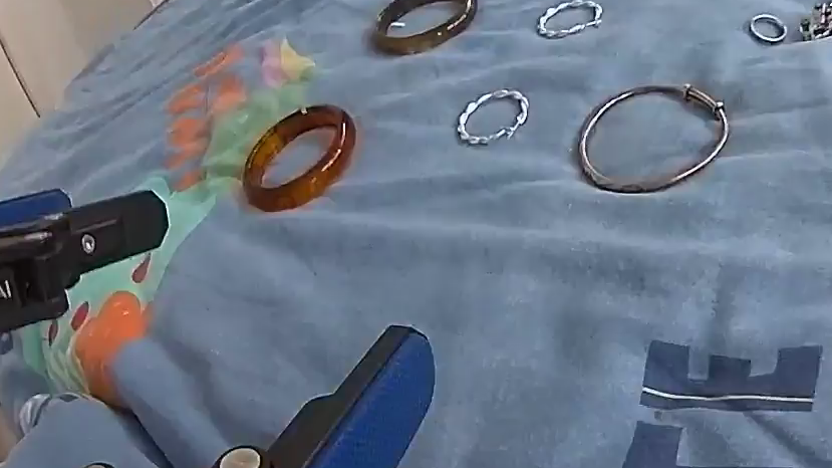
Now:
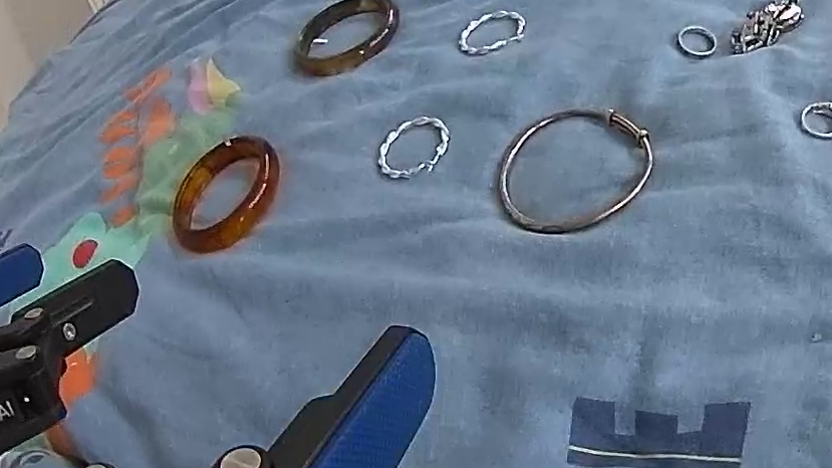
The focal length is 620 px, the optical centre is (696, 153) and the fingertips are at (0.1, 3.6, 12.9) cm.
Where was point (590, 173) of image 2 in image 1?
[667, 140]
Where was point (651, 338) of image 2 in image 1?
[727, 286]
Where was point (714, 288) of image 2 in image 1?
[787, 242]
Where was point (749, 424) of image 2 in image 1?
[821, 367]
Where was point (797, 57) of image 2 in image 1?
out of view
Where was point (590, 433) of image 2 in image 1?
[663, 376]
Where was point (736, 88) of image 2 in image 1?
[806, 68]
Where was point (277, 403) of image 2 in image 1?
[340, 343]
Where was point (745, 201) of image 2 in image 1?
[816, 164]
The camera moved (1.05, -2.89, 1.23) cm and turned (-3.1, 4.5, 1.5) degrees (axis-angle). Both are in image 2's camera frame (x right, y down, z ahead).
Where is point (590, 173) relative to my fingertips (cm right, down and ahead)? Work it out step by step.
In image 1: (667, 140)
Lens distortion: small
Without the rotation = (667, 140) rotated by (3.1, -4.5, -1.5) degrees = (617, 108)
Disparity in y = 108 - 173 = -65 px
Pixels from centre = 108 - 153 = -45 px
Depth = (focal length * move down - pixels from centre * move ahead) / disparity = (620 * (-2.89) - (-45) * 1.23) / (-65) = (-1791.8 - (-55.35)) / (-65) = -1736.45 / (-65) = 26.7 cm
Right of the camera = (x - centre x) * depth / focal length = (590 - 696) * 26.7 / 620 = -4.6 cm
Down from the camera = (y - centre y) * depth / focal length = (173 - 153) * 26.7 / 620 = 0.9 cm
Offset = (right, down, depth) - fingertips = (-4.6, 0.9, 26.7) - (0.1, 3.6, 12.9) = (-4.7, -2.7, 13.8) cm
Between the fingers? no
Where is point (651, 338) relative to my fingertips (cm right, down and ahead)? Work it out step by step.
In image 1: (727, 286)
Lens distortion: small
Without the rotation = (727, 286) rotated by (3.1, -4.5, -1.5) degrees = (681, 251)
Disparity in y = 251 - 338 = -87 px
Pixels from centre = 251 - 153 = 98 px
Depth = (focal length * move down - pixels from centre * move ahead) / disparity = (620 * (-2.89) - 98 * 1.23) / (-87) = (-1791.8 - 120.54) / (-87) = -1912.34 / (-87) = 22.0 cm
Right of the camera ~ -1.6 cm
Down from the camera ~ 6.8 cm
Offset = (right, down, depth) - fingertips = (-1.6, 6.8, 22.0) - (0.1, 3.6, 12.9) = (-1.7, 3.2, 9.1) cm
Between the fingers? no
